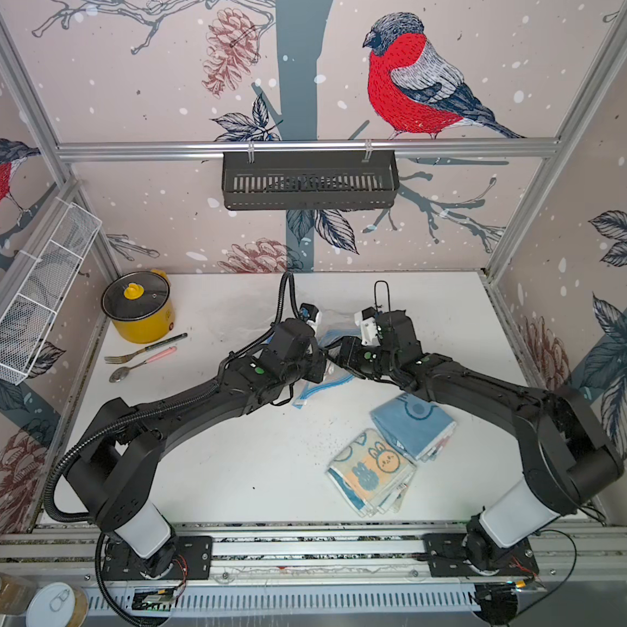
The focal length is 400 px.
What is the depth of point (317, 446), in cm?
88.7
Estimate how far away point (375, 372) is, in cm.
78.6
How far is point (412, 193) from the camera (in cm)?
107.3
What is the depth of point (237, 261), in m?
1.244
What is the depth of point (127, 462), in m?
0.439
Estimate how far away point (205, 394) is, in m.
0.547
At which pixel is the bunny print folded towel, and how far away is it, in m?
(365, 456), 0.850 m
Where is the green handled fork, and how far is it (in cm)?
(111, 360), 102.9 cm
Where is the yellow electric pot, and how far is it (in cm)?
(139, 305), 100.0 cm
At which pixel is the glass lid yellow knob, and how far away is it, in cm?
(137, 295), 100.4 cm
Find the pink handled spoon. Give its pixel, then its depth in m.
(121, 372), 1.015 m
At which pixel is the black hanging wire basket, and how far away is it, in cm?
(249, 183), 94.8 cm
